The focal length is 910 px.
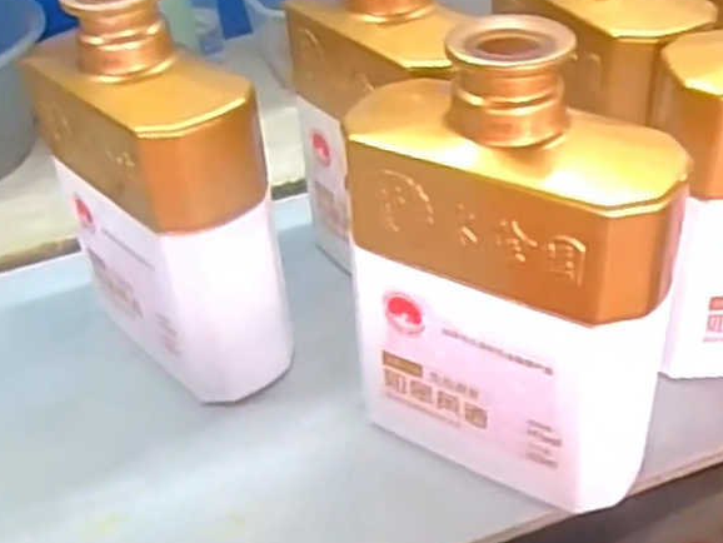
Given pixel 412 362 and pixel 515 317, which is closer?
pixel 515 317

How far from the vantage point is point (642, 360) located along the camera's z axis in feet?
1.040

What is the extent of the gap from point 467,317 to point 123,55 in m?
0.156

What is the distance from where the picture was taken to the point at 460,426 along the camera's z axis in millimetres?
339

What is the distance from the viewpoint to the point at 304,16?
379mm

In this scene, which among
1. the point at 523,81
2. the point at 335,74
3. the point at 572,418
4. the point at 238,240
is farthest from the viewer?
the point at 335,74

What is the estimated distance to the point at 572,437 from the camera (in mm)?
313

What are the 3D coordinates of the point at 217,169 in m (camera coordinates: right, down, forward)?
(-0.052, -0.037, 0.328)

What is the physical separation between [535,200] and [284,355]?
0.521 feet

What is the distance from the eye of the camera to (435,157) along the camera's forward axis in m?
0.280

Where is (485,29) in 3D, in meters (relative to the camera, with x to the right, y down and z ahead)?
(0.038, -0.073, 0.274)

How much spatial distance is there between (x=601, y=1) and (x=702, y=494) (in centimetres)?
26.0

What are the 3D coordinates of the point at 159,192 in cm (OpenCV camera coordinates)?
(-7.2, -2.8, 32.2)

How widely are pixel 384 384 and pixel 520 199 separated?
0.371ft

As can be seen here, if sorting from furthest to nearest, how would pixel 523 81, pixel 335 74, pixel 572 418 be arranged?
1. pixel 335 74
2. pixel 572 418
3. pixel 523 81

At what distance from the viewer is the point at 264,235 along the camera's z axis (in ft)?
1.156

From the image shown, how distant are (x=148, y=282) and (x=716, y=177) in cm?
21.7

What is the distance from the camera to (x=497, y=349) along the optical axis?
1.006 ft

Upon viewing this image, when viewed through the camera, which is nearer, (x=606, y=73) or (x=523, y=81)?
(x=523, y=81)

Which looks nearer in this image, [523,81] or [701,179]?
[523,81]

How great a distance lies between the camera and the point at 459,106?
28.1 centimetres

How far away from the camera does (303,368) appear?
410mm

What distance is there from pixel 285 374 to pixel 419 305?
4.20 inches
